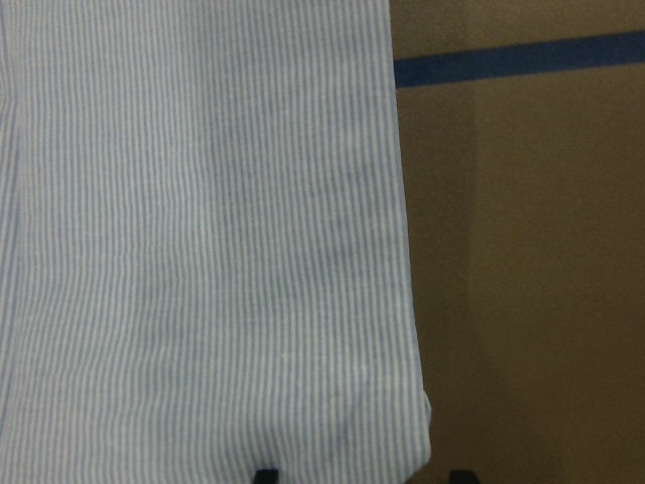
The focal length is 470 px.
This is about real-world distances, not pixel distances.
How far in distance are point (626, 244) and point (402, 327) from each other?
7.6cm

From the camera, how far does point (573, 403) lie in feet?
0.504

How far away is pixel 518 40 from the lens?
0.153 m

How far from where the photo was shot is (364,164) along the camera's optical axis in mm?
153

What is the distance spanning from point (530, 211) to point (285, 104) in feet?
0.295

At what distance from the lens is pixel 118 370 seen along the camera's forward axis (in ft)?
0.535

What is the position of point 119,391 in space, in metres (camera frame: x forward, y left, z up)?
(0.161, 0.070, -0.052)

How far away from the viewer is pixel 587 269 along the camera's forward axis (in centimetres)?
15.1

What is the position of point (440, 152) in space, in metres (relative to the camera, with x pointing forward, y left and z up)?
(0.160, -0.040, 0.030)

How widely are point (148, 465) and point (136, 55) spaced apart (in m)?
0.145

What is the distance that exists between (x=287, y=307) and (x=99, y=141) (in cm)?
9.7

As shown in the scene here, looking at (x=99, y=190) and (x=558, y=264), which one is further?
(x=99, y=190)

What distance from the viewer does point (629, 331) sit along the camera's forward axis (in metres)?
0.149

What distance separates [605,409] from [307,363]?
0.098 meters

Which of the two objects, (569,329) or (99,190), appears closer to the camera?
(569,329)

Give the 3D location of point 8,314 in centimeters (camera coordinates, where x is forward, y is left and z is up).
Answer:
(17.7, 12.0, -2.8)

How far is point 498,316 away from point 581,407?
0.039m

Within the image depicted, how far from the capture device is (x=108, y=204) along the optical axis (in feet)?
0.580

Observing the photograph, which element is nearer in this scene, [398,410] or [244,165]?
[398,410]

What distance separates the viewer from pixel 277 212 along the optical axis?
16.2 centimetres

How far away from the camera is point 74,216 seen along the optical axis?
0.178 meters
